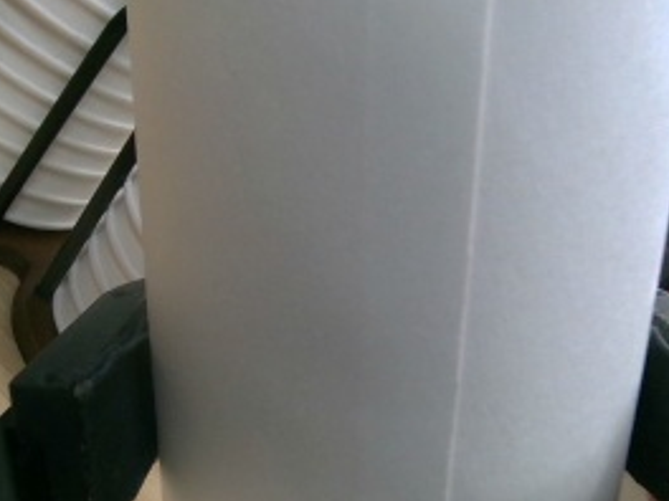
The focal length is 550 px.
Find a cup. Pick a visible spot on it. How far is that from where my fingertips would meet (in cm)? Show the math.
Where the fingertips would meet: at (376, 310), depth ≈ 11.2 cm
Cup: at (419, 279), depth ≈ 5.3 cm
Ahead = object depth − fingertip depth = 5.3 − 11.2 = -5.9 cm
Right of the fingertips ≈ 0.0 cm
Down from the fingertips ≈ -0.6 cm
Total distance = √(ahead² + right² + down²) = √((-5.9)² + 0.0² + (-0.6)²) = 5.9 cm
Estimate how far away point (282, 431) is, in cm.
6.1
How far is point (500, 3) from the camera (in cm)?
4.7
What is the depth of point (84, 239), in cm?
20.8
